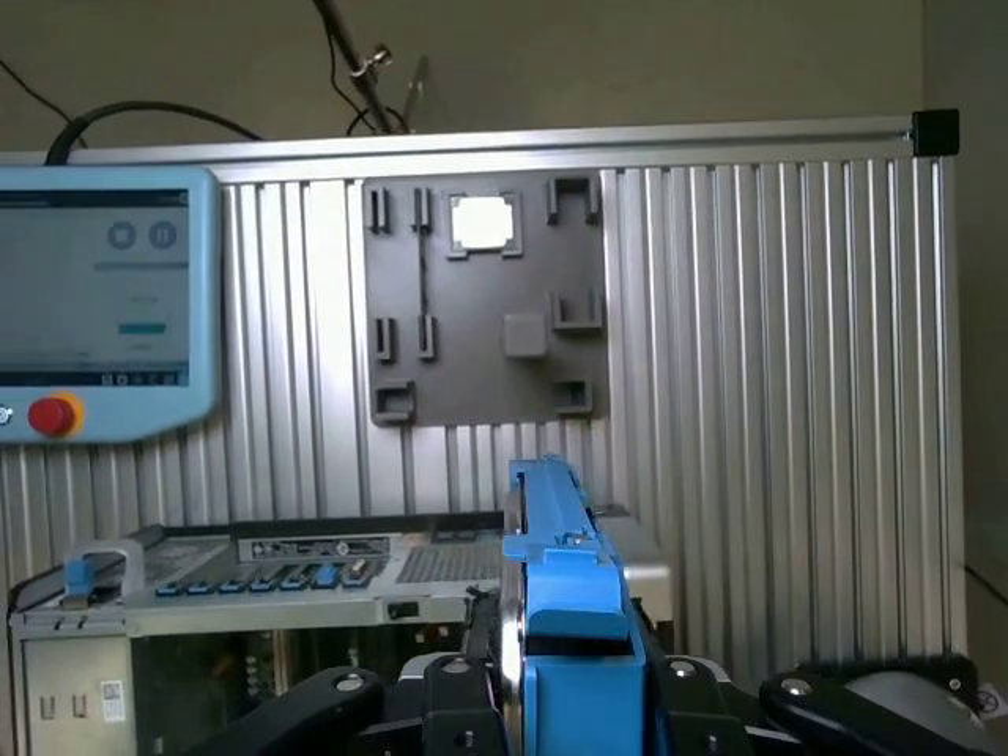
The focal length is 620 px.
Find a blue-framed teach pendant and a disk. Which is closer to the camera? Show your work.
Blue-framed teach pendant: at (95, 300), depth ≈ 51.0 cm
Disk: at (569, 615), depth ≈ 10.0 cm
Compare the depths: 10.0 < 51.0
Closer: disk
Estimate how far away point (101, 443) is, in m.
0.55
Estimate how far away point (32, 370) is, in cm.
51.1
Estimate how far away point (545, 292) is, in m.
0.54
